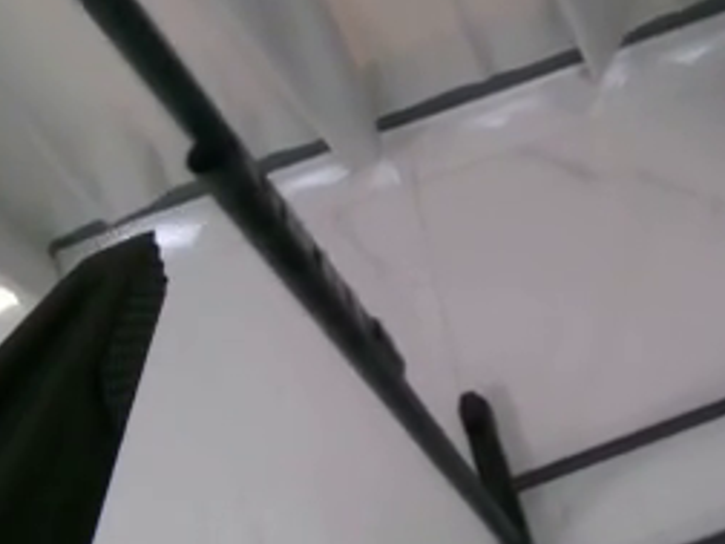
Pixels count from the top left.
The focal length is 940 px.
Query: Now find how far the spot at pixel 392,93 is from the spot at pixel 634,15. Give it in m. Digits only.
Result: 0.37
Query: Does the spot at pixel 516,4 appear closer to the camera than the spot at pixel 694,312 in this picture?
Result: no
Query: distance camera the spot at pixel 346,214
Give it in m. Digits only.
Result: 1.40
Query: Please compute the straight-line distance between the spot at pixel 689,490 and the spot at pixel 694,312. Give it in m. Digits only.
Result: 0.23
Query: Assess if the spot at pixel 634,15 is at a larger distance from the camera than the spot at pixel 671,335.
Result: yes
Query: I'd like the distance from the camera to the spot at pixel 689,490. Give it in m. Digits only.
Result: 1.02
